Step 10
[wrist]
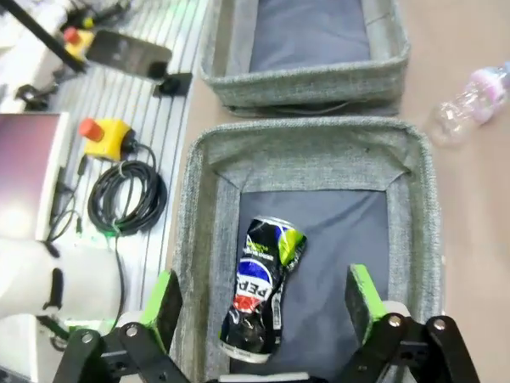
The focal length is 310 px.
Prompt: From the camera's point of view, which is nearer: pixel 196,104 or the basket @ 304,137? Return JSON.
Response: {"estimate": "basket @ 304,137"}

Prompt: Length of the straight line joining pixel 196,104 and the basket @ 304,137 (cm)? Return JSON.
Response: {"estimate_cm": 17.9}

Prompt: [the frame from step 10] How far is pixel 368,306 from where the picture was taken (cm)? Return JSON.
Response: {"estimate_cm": 10.2}

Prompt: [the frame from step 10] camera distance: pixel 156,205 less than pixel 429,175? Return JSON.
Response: {"estimate": false}

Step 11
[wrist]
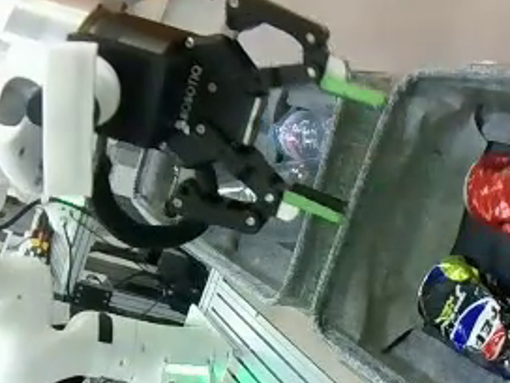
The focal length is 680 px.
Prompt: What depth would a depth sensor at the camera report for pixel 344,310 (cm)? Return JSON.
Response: {"estimate_cm": 52.6}

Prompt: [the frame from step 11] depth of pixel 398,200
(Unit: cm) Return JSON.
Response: {"estimate_cm": 54.1}

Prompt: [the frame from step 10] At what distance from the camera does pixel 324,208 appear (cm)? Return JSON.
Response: {"estimate_cm": 31.7}

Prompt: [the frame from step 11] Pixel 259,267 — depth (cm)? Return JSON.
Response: {"estimate_cm": 77.0}

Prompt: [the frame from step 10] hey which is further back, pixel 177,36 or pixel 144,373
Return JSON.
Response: {"estimate": "pixel 177,36"}

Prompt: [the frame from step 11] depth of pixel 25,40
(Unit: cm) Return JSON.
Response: {"estimate_cm": 39.8}

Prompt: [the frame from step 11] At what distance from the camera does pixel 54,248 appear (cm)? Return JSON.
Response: {"estimate_cm": 270.8}

